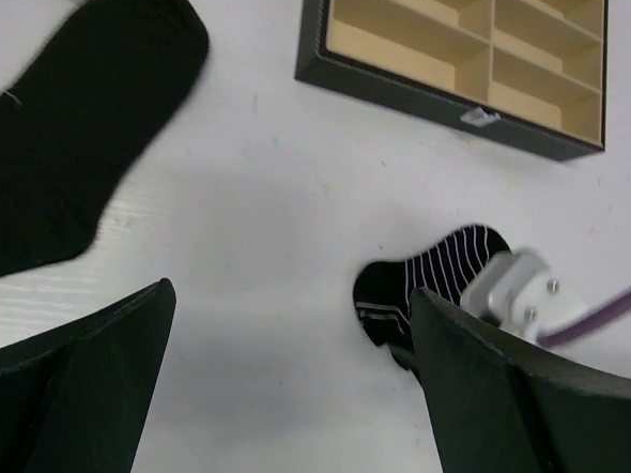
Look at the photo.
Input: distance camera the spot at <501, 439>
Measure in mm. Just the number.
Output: 80
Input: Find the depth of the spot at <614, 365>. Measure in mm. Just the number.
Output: 508
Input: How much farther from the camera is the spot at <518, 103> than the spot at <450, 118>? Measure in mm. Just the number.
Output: 61
